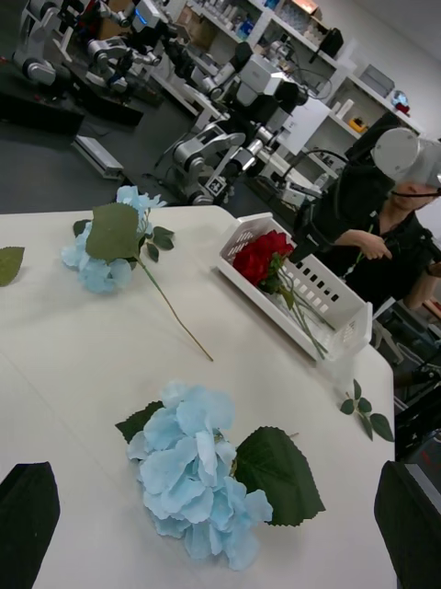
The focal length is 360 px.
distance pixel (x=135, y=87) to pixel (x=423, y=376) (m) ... 4.184
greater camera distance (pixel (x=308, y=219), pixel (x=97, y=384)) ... pixel (x=308, y=219)
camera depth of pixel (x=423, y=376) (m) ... 1.119
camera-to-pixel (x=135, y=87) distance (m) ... 4.013
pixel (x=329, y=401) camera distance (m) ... 0.688
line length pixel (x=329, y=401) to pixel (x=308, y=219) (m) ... 0.348
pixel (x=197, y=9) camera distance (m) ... 5.539
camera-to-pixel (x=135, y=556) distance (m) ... 0.305
